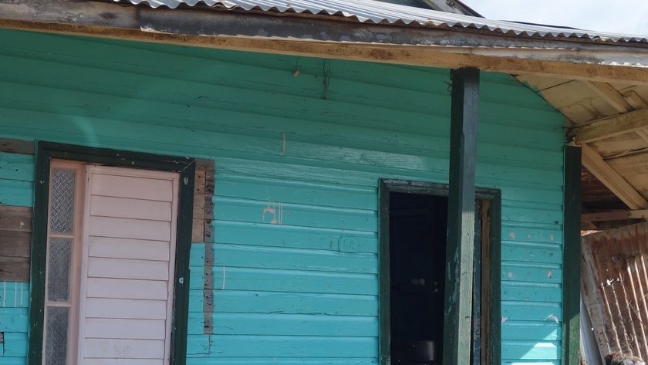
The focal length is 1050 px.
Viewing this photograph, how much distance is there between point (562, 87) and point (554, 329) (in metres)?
1.94

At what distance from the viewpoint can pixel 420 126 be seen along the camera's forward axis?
8.00 meters

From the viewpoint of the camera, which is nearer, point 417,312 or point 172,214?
point 172,214

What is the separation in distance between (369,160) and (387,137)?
0.25 metres

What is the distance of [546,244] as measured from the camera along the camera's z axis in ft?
28.5

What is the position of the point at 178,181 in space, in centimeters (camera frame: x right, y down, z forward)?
(-94, -1, 677)

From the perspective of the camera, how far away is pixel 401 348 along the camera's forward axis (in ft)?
31.2

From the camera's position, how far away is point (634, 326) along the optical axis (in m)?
9.45

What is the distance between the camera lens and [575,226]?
8875mm

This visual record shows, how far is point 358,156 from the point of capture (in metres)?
7.63

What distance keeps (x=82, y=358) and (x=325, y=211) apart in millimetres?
2056

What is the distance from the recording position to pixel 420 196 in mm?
9093

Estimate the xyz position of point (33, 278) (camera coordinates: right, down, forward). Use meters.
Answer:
(-1.72, 0.57, 6.10)

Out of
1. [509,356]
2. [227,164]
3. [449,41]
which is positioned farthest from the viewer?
[509,356]

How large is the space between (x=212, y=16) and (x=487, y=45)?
5.73 feet

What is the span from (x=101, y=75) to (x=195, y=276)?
1.42 metres

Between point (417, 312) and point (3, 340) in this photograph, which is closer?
point (3, 340)

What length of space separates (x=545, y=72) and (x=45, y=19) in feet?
10.5

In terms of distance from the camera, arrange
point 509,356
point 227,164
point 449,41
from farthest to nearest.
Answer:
point 509,356
point 227,164
point 449,41

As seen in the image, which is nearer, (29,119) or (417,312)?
(29,119)

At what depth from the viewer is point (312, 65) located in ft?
24.5

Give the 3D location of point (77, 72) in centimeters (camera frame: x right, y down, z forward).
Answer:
(-151, -67, 639)

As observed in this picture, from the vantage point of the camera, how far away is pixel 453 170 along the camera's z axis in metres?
6.25
